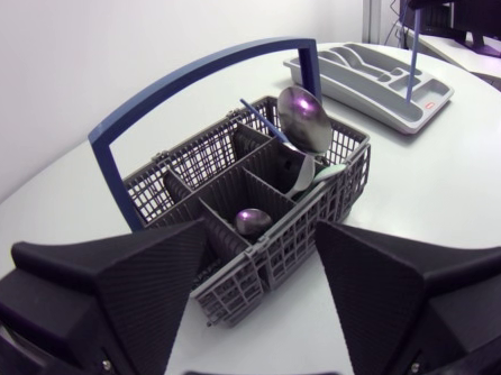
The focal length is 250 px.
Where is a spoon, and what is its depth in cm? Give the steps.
Location: (253, 220)
Opposite edges: (235, 221), (272, 221)
Apparent size = 272 - 235 = 37 px
Actual size ≈ 2.7 cm
Distance = focal length * actual size / apparent size = 250 * 2.7 / 37 = 18.2 cm
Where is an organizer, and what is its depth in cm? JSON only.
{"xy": [228, 173], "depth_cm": 23.2}
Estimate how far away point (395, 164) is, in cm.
36.8
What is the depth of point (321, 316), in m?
0.220
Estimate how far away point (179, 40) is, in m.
0.627
